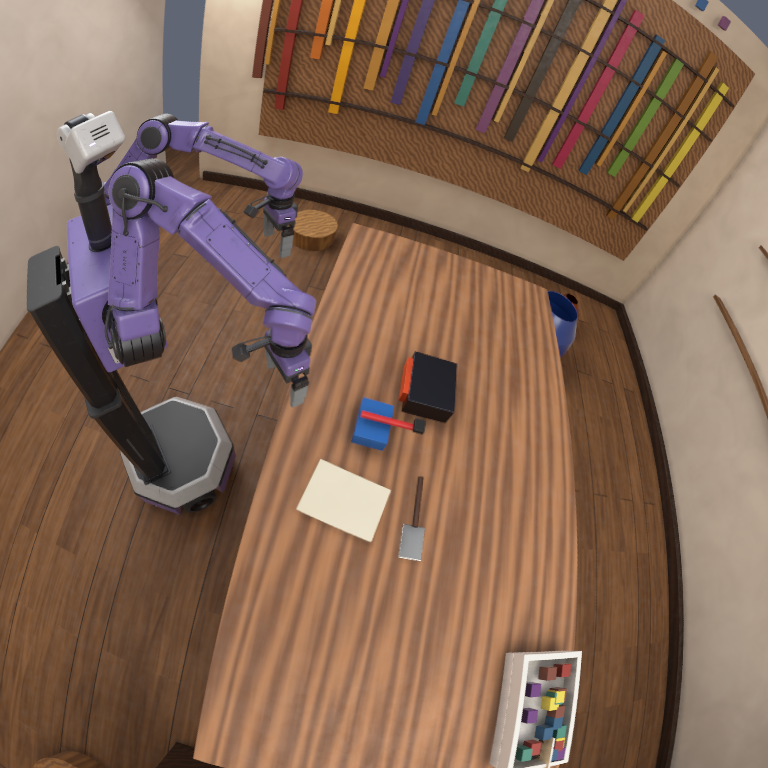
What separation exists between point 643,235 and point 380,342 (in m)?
2.88

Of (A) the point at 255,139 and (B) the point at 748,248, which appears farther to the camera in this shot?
(A) the point at 255,139

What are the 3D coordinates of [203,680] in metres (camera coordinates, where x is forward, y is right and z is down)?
(1.163, -0.761, 1.249)

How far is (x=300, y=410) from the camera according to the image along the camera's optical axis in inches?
41.02

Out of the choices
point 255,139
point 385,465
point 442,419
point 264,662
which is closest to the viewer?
point 264,662

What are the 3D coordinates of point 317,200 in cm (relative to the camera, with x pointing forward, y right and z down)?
(302.6, -57.1, -157.5)

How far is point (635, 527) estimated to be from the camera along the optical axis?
208.6 centimetres

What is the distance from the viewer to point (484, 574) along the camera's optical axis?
91.1cm

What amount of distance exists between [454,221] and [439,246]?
10.21 inches

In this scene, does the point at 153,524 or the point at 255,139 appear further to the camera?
the point at 255,139

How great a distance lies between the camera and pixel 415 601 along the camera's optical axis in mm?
837

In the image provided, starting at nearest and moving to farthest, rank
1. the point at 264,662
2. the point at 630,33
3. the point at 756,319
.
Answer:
the point at 264,662
the point at 630,33
the point at 756,319

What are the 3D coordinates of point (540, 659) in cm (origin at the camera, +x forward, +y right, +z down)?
(72.4, 38.4, 67.6)

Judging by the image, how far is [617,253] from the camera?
9.365ft

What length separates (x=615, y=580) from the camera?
6.068ft

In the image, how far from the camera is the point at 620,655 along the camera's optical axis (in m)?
1.58

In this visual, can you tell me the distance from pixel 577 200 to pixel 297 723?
342.6 cm

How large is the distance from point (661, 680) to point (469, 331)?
2.58 meters

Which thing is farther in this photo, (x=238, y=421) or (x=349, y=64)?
(x=349, y=64)

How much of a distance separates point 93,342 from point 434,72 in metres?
2.55

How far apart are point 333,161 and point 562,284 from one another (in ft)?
7.67

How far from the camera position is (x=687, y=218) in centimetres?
241.2

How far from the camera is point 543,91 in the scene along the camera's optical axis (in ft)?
6.36
